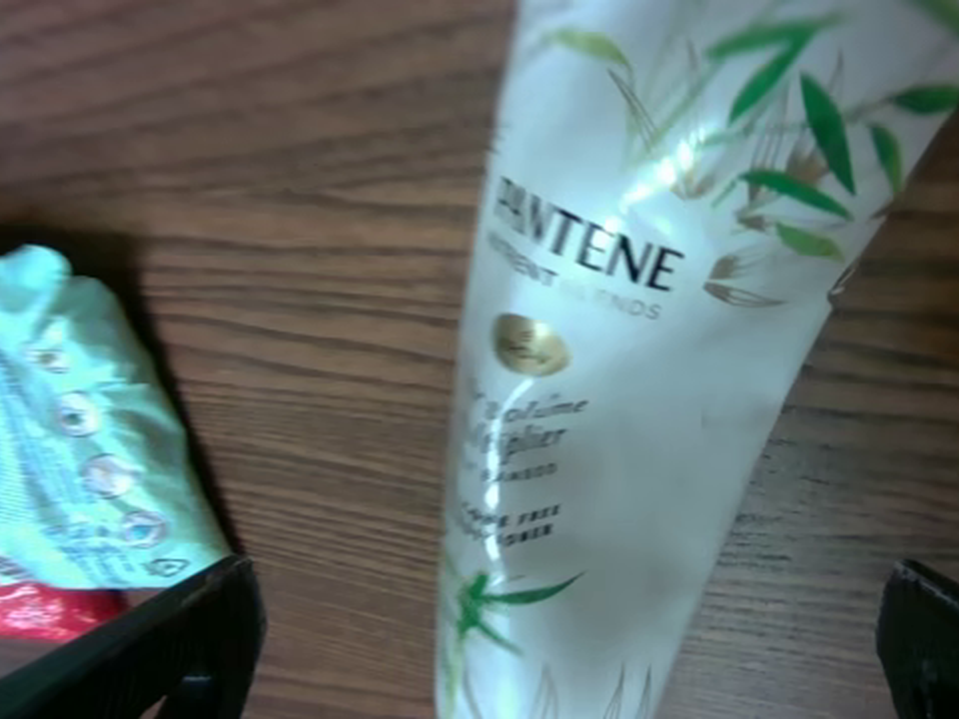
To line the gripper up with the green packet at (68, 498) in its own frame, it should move 0.138 meters to the left and 0.038 meters down.
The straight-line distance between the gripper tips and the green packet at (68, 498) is 0.160 meters.
